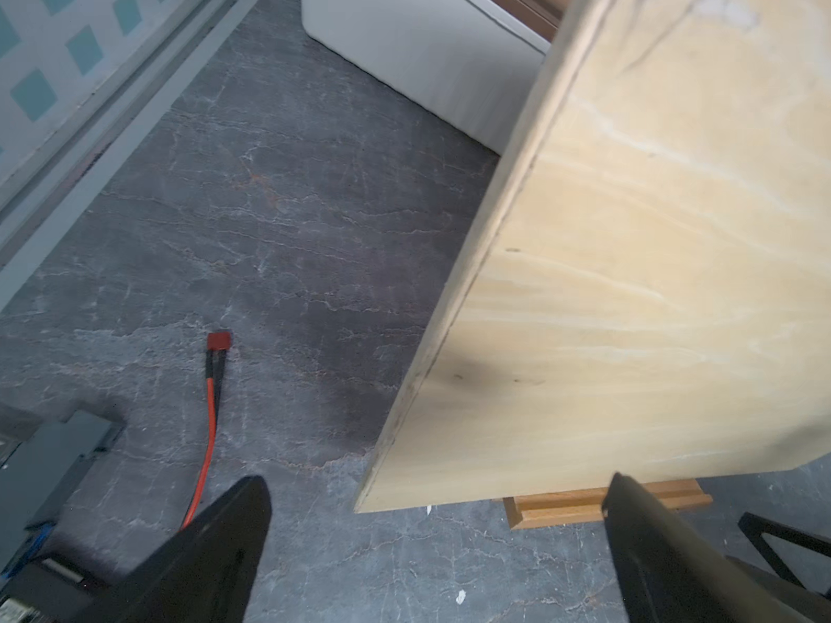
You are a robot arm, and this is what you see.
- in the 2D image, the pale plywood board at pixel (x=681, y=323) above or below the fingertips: Above.
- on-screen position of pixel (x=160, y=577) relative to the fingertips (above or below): Below.
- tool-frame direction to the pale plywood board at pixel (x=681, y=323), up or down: Up.
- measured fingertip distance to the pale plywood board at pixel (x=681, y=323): 9.5 cm.
